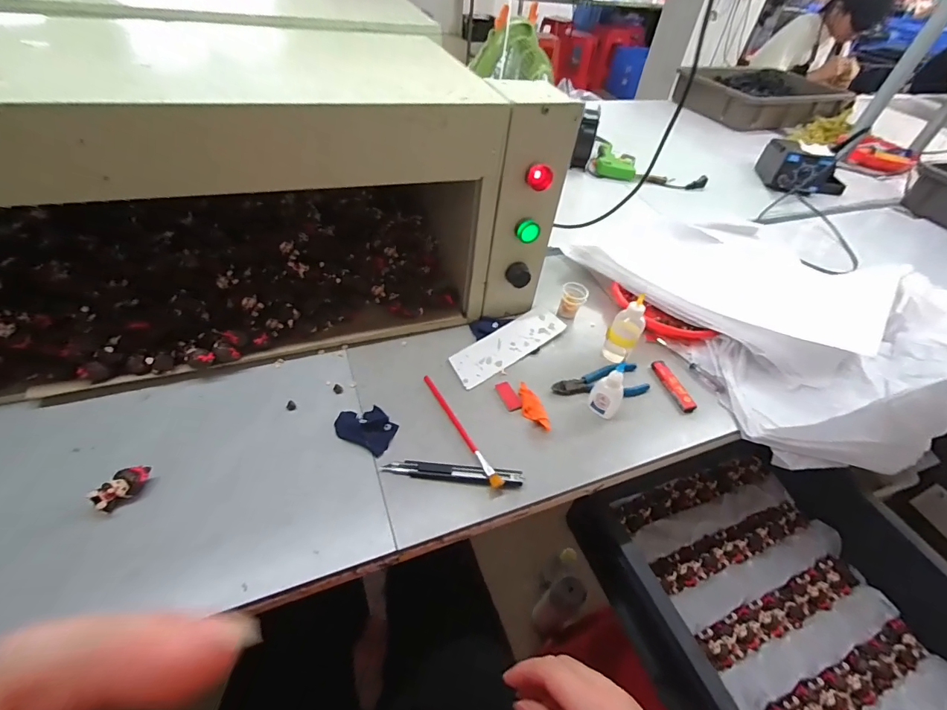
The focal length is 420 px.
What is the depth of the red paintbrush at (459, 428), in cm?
46.7
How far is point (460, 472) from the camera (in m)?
0.427
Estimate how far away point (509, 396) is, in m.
0.504
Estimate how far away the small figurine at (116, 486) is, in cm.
37.2
